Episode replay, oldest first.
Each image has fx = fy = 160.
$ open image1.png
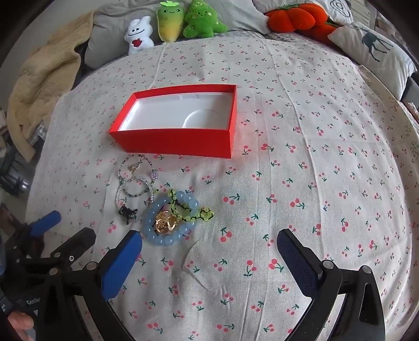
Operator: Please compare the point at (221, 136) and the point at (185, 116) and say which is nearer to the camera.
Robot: the point at (221, 136)
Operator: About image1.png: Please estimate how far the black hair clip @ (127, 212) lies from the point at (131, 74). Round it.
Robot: 39 cm
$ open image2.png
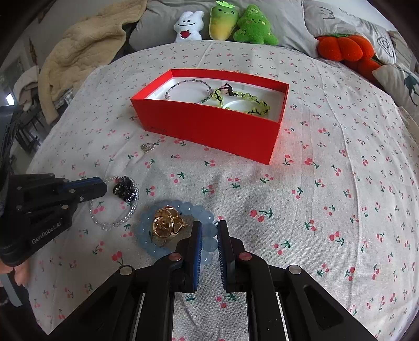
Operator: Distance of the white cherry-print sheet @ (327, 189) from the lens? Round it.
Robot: 13 cm
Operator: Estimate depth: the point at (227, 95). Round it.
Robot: 17 cm
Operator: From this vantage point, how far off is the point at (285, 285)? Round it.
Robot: 6 cm
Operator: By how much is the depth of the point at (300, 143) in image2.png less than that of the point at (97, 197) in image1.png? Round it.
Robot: 4 cm
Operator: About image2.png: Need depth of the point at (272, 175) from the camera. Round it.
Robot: 15 cm
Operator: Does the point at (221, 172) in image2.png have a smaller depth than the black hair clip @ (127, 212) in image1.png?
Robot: yes
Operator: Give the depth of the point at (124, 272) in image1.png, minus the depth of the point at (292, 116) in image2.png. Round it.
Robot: -12 cm
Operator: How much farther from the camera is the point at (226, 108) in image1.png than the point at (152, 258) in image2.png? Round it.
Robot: 8 cm
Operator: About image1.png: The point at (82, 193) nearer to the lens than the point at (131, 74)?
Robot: yes
